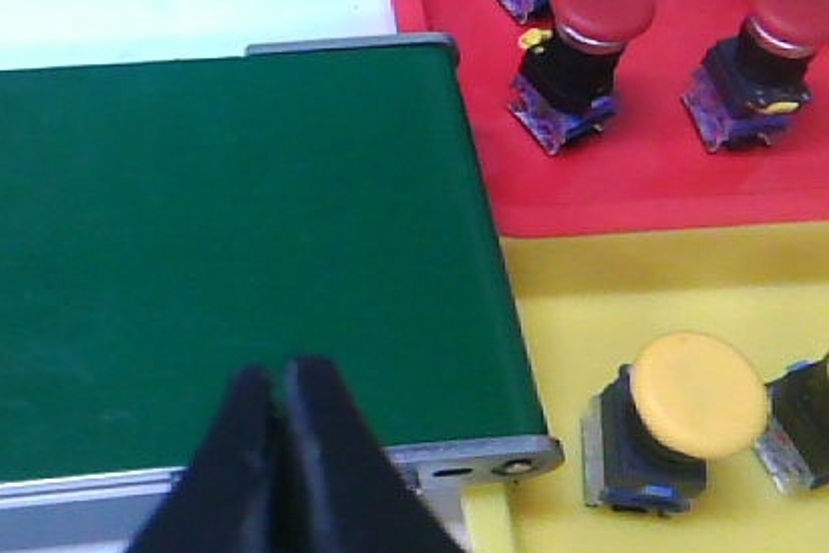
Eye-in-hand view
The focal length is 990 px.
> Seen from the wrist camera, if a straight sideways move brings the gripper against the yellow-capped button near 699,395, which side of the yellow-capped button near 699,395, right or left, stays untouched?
right
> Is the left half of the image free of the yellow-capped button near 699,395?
yes
